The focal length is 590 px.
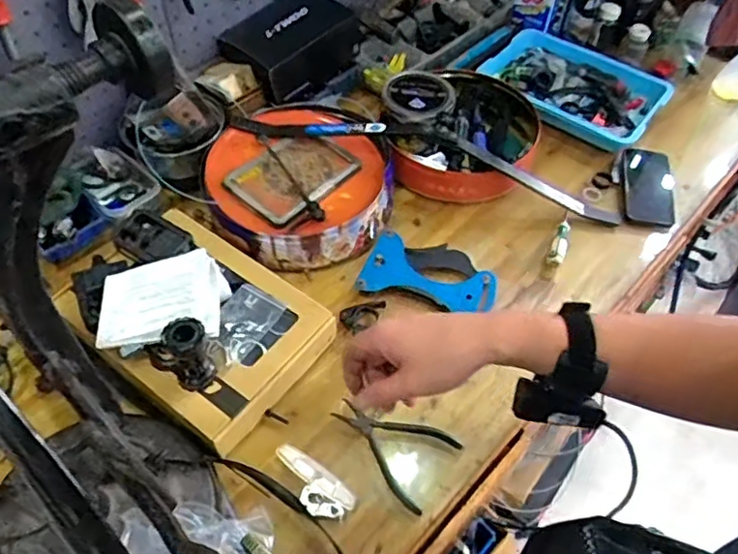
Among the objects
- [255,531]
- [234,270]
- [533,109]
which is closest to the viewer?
[255,531]

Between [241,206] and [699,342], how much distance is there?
624 millimetres

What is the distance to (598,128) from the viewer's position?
3.620ft

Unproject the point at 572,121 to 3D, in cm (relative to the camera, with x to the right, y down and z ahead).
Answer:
(38.2, -29.2, 111.6)

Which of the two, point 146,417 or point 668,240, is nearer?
point 146,417

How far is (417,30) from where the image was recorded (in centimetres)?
121.6

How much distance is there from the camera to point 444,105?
1.001 meters

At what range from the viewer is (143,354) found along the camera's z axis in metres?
0.741

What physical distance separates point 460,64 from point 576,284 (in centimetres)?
52.8

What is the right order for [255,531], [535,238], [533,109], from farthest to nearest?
1. [533,109]
2. [535,238]
3. [255,531]

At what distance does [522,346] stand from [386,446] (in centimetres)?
33.5

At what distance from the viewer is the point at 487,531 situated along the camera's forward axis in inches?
35.46

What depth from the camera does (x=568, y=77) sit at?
1189 millimetres

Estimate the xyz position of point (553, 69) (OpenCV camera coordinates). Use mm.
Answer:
(368, -413, 1182)

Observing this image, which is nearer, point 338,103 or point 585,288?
point 585,288

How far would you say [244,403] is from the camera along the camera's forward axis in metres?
0.705

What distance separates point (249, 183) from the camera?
0.888 meters

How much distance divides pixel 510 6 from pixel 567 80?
22.9 cm

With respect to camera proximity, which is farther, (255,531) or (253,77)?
(253,77)

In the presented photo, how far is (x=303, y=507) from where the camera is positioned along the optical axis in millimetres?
683

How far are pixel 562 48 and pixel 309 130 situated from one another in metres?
0.622

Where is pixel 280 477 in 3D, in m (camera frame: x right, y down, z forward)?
(-0.105, 0.236, 0.702)

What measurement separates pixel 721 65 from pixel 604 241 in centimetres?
66.3
